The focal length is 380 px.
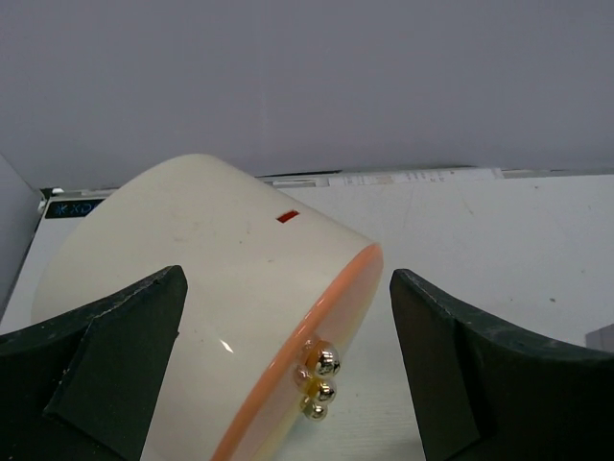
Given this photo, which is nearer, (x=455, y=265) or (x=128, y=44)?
(x=128, y=44)

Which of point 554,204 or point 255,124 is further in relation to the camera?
point 554,204

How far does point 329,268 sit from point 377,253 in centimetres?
5.8

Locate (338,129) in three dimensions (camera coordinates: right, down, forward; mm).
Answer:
(57, -156, 562)

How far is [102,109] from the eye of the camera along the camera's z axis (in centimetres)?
49.9

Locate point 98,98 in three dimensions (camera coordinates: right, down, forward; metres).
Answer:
(-0.261, -0.176, 0.485)

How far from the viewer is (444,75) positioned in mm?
499

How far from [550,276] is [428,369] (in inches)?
19.98

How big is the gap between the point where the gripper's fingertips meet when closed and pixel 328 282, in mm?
75

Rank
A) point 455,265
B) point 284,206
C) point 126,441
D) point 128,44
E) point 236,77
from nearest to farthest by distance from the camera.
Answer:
point 126,441
point 284,206
point 128,44
point 236,77
point 455,265

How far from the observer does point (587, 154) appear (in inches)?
25.09

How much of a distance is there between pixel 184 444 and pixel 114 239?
0.13 meters

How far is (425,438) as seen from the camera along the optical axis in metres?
0.11

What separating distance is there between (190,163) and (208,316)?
135 millimetres

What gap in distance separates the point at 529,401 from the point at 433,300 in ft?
0.15

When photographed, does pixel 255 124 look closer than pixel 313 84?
No

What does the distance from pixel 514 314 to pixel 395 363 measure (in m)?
0.17

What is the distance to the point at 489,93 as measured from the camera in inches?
20.77

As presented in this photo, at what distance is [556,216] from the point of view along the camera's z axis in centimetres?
57.1

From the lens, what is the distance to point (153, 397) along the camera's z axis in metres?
0.12

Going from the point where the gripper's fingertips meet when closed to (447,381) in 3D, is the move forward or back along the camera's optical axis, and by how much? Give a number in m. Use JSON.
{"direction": "back", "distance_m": 0.056}

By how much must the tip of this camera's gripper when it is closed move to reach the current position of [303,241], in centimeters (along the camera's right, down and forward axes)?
(0.8, -1.2, 9.4)

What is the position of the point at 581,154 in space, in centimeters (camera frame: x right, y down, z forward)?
(48.2, -13.7, 63.7)

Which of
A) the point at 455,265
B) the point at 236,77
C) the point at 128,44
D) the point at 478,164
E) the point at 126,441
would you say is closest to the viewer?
the point at 126,441

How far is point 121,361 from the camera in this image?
0.10 m

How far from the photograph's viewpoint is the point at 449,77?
0.50 metres

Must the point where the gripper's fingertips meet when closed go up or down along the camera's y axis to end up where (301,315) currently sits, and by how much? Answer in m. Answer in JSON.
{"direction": "down", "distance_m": 0.028}
